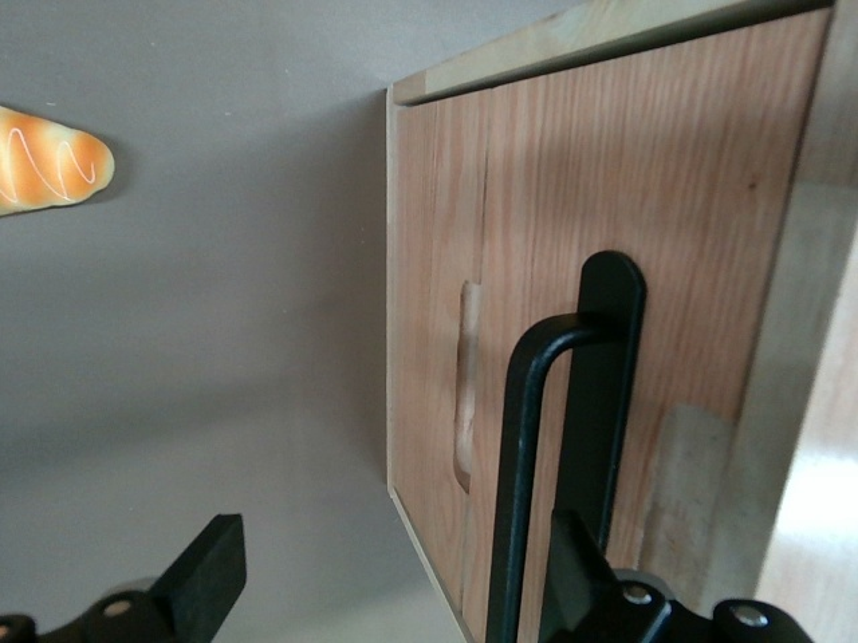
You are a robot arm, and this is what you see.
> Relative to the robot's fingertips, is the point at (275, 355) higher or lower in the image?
Higher
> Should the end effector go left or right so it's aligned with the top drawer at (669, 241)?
Right
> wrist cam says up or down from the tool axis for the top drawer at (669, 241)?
Up
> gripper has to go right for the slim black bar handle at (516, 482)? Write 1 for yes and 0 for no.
1
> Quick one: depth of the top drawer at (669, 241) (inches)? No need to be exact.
Approximately 6 in
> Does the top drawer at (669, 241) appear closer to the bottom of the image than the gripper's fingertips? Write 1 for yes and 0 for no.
0
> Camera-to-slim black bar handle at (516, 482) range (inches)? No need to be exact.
Approximately 7 in
